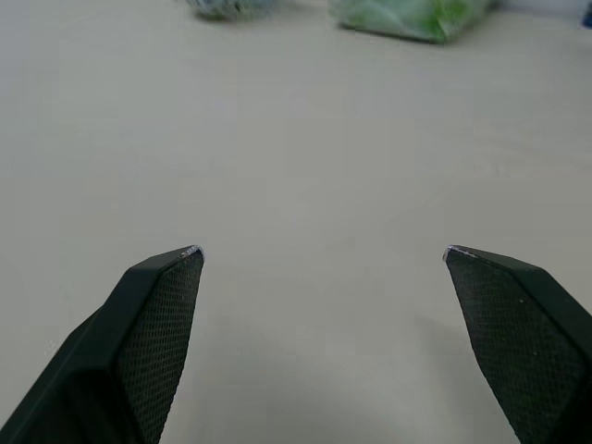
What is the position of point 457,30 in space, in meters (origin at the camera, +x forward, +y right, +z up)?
(0.389, 0.175, 0.207)

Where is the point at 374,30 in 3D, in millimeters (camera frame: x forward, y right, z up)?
(400, 87, 211)

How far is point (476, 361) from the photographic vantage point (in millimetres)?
88

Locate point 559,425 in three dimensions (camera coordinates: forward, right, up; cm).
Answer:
(6.0, 4.4, -3.4)

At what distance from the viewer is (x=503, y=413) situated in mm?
79

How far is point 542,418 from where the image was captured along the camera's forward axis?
0.06m

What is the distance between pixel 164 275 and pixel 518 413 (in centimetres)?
7.5

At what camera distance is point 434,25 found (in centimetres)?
37.2

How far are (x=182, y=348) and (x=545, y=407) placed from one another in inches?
2.86

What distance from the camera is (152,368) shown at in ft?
0.22

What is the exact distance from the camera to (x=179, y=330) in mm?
82

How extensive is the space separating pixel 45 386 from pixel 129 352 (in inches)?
0.50

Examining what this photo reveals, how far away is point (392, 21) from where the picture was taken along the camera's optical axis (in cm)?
39.3

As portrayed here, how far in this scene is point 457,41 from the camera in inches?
14.74

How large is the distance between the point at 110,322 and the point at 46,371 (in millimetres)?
11

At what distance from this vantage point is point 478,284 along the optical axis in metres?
0.09
